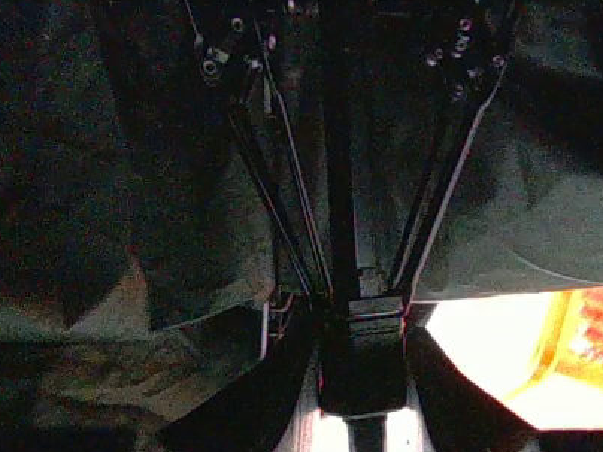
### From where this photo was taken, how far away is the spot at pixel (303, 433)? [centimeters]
10.7 cm

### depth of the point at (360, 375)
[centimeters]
12.2 cm

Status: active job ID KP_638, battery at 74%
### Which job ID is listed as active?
KP_638

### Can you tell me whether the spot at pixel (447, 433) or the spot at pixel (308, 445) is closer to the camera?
the spot at pixel (447, 433)

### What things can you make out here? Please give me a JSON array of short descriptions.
["black gripper mechanism with linkage arms", "dark greenish-grey fabric-like material", "rumpled brownish surface", "bright white area", "orange and yellow object"]

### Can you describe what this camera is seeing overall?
It is a dark, grainy view dominated by a black gripper mechanism with thin linkage arms and a block-like end in the middle. Behind it hangs dark greenish-grey material that looks like fabric, with a rumpled brownish surface at the lower left. The lower right is very bright, with a glowing white patch and something orange and yellow at the edge.

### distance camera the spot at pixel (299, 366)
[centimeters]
11.2 cm

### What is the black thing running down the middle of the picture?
It is a black gripper mechanism, with a central bar and thin linkage arms.

